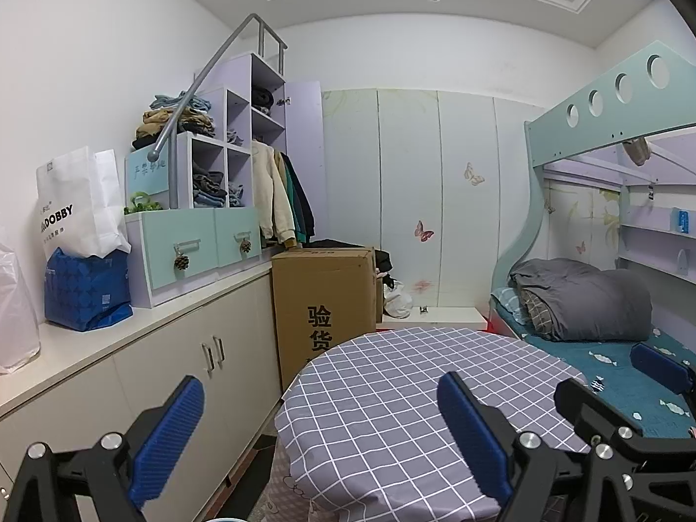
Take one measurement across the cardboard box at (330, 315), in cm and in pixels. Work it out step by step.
True size: about 47.0 cm
Edge pixels: (276, 319), (376, 312)
Size in pixels = sqrt((376 - 276)^2 + (319 - 312)^2) = 100 px
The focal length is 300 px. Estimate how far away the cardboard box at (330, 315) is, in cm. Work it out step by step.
Depth = focal length * true size / size in pixels = 300 * 47.0 / 100 = 141.0 cm
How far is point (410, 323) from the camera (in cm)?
168.4
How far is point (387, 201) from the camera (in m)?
1.854
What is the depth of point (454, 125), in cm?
160.9
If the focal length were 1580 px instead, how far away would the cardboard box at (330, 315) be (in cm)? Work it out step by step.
Depth = focal length * true size / size in pixels = 1580 * 47.0 / 100 = 742.6 cm
